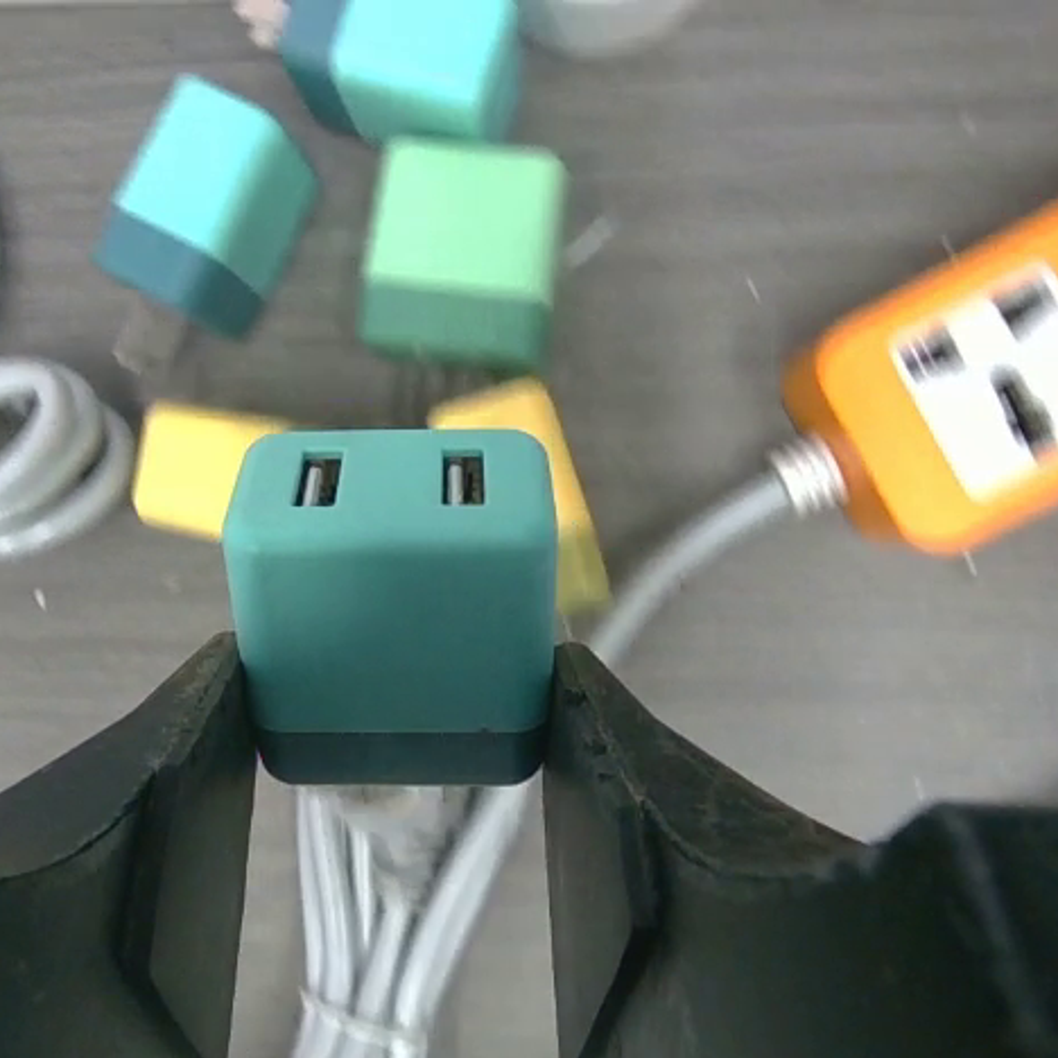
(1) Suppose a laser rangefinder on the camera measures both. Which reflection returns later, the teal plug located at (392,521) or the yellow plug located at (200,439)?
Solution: The yellow plug
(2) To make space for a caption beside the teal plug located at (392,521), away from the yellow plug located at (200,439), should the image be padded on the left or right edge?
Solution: Right
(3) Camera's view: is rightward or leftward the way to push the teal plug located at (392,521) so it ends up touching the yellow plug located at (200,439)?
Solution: Leftward
